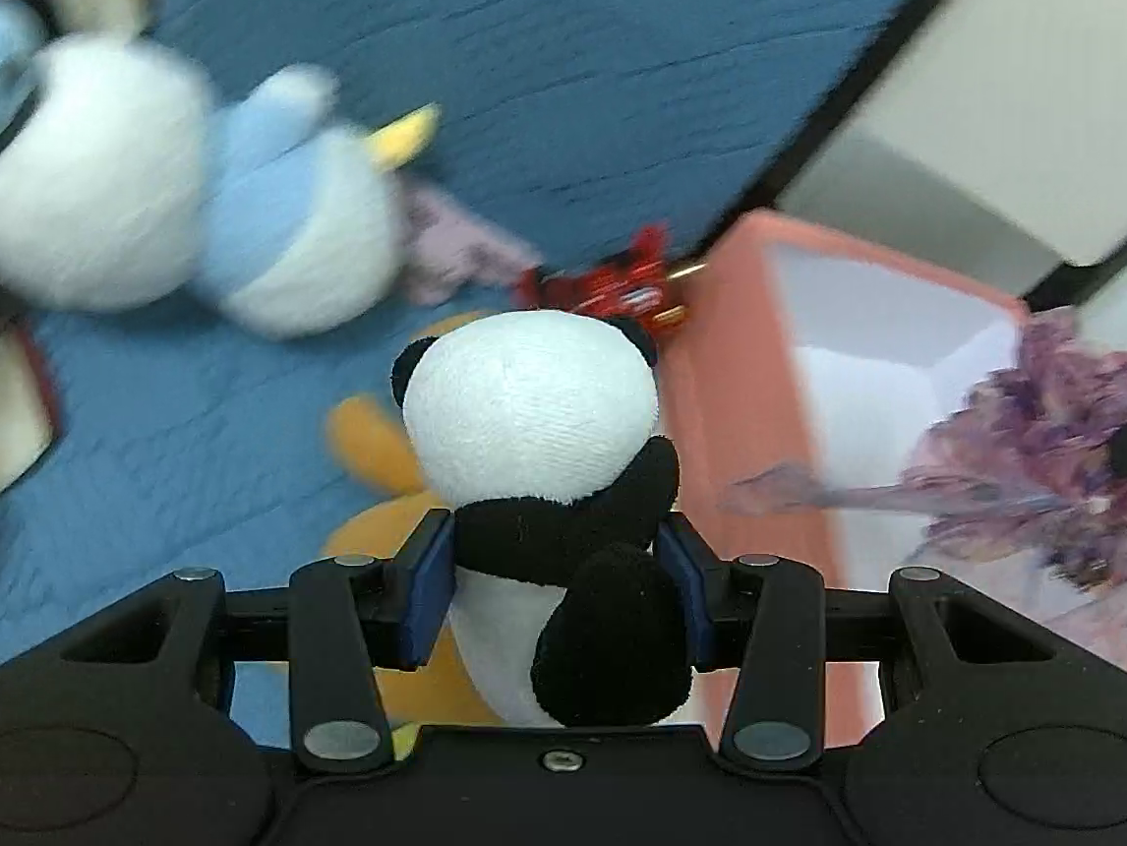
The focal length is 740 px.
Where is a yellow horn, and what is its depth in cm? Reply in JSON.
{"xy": [392, 145], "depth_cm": 36.7}
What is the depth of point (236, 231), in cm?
30.1
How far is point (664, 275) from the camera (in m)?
0.406
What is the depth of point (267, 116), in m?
0.297
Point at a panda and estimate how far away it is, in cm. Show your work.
Position in the image: (528, 415)
Edges: (454, 543), (674, 499)
Size in pixels = sqrt((674 - 454)**2 + (543 - 499)**2) = 224 px
True size ~ 4.1 cm
Depth = focal length * true size / size in pixels = 740 * 4.1 / 224 = 13.5 cm
